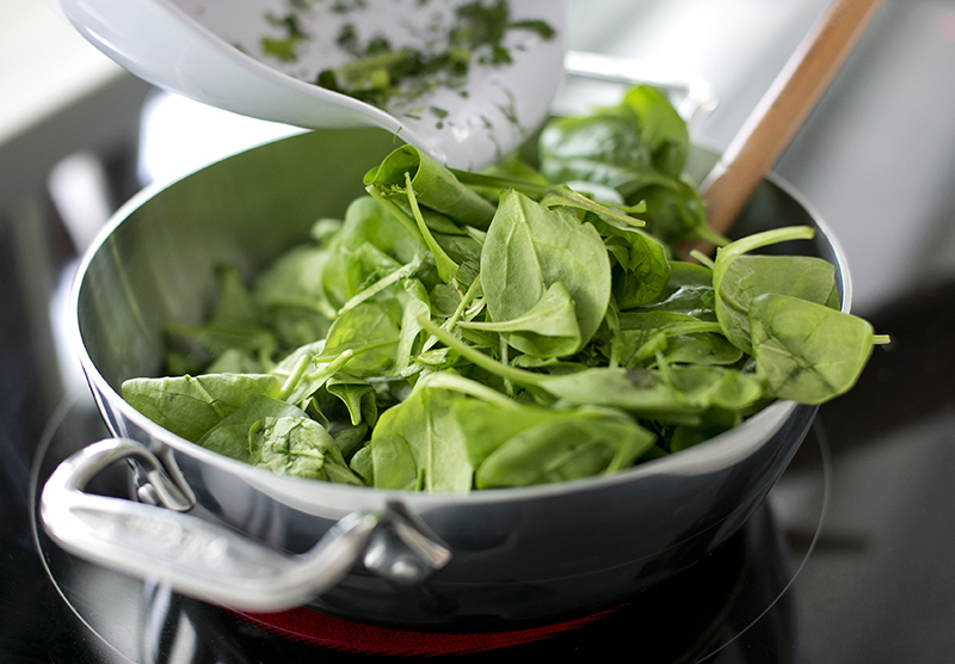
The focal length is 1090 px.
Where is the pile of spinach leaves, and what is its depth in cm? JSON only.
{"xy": [505, 326], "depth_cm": 38.3}
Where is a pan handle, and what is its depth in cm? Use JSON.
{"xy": [211, 542], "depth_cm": 31.0}
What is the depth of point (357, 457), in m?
0.401
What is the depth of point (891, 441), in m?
0.501
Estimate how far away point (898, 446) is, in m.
0.499
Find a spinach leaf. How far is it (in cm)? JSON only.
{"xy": [565, 449], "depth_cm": 34.0}
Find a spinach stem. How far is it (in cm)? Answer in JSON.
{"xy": [481, 356], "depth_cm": 37.5}
